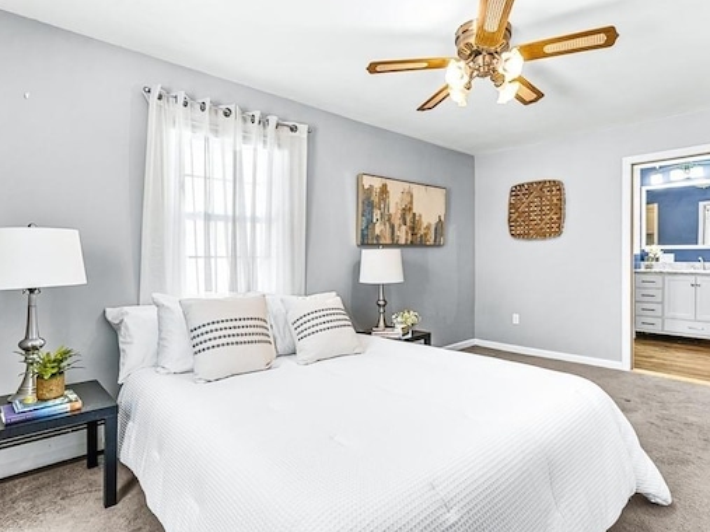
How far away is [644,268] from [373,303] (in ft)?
13.8

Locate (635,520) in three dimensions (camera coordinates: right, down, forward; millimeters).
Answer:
(1217, 1103, 1806)

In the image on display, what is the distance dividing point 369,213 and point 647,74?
238 cm

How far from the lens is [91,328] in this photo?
102 inches

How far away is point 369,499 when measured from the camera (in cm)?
109

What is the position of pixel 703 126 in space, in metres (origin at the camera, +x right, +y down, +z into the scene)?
(3.00, -1.20, 3.52)

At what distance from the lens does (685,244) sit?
569 centimetres

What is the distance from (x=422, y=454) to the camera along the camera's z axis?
1.31 m

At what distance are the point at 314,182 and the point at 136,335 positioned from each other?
1.82 meters

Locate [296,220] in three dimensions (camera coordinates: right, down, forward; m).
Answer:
(-0.45, -0.35, 3.40)

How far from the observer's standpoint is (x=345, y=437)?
1.46 m

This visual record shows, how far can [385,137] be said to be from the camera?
13.9 feet

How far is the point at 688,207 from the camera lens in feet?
18.5

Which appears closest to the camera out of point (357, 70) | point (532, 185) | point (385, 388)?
point (385, 388)

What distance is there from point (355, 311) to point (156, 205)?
1902 mm

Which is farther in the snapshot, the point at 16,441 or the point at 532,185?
the point at 532,185

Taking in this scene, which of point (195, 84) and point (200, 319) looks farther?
point (195, 84)

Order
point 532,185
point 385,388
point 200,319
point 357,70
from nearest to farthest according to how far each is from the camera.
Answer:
point 385,388 < point 200,319 < point 357,70 < point 532,185

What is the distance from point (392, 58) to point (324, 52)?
1.41 feet

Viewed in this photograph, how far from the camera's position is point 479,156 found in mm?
5217

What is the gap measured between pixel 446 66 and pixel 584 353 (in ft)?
11.4

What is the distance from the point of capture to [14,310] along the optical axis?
2393 mm

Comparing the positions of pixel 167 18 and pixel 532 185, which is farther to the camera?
pixel 532 185
